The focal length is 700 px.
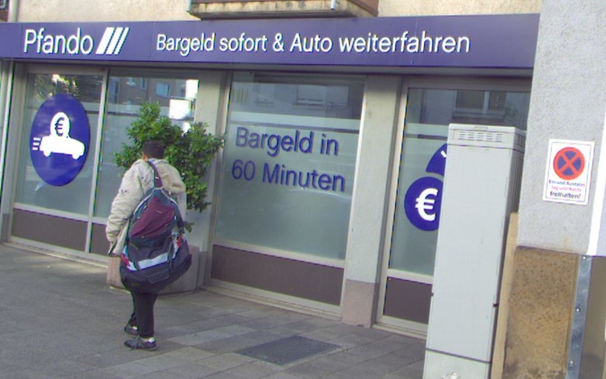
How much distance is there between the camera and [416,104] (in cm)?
706

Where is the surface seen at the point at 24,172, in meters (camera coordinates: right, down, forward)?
(-3.88, -0.22, 10.37)

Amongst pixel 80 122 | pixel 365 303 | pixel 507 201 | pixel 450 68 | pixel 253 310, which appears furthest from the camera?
pixel 80 122

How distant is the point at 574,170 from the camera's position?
14.6ft

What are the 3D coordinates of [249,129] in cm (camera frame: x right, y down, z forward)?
(-61, -68, 841)

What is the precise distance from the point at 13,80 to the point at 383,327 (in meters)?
6.42

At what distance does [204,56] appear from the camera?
301 inches

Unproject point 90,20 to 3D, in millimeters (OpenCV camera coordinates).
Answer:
(-2669, -2074, 9404)

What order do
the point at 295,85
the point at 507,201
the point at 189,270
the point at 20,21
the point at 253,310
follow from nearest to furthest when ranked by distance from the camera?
the point at 507,201 → the point at 189,270 → the point at 253,310 → the point at 295,85 → the point at 20,21

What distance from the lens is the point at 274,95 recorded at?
9398 mm

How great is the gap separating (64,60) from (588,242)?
6.76 m

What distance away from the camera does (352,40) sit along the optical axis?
21.6 ft

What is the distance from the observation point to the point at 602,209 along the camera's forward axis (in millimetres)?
4340

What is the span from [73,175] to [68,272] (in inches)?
59.2

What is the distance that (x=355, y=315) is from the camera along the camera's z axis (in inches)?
272

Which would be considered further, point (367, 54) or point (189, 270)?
point (367, 54)

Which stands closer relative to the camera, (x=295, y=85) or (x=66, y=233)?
(x=295, y=85)

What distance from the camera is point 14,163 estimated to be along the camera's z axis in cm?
1023

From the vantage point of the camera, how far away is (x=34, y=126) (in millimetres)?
10083

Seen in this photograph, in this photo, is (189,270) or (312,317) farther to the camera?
(312,317)

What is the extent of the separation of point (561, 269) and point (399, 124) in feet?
9.21

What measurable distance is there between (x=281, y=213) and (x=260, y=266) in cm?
61

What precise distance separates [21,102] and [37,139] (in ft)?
2.06
